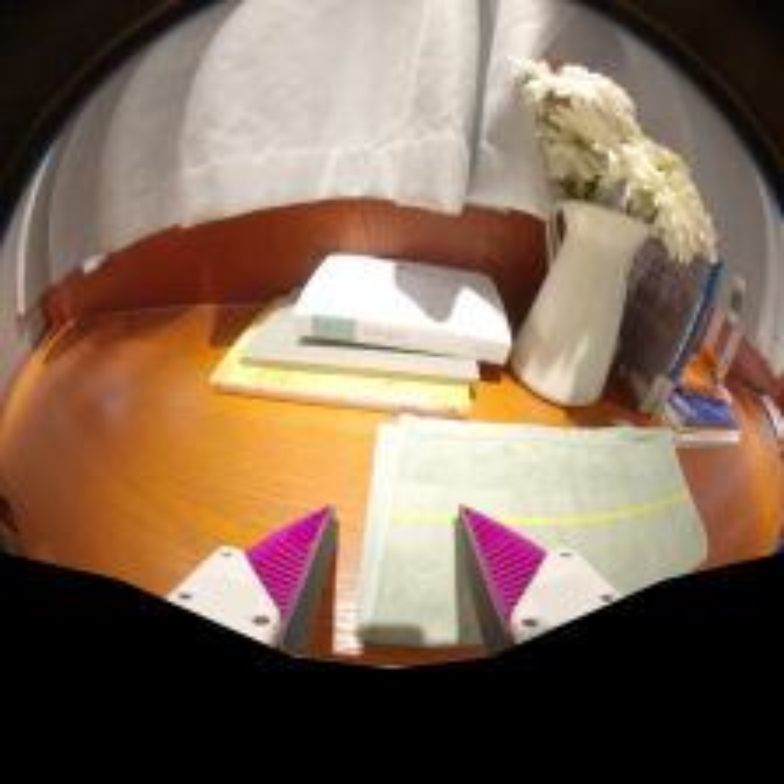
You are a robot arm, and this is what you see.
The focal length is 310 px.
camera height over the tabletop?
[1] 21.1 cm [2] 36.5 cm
1
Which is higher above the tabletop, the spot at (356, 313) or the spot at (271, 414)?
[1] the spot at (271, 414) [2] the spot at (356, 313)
2
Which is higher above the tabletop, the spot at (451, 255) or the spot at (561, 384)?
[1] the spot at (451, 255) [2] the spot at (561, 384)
1
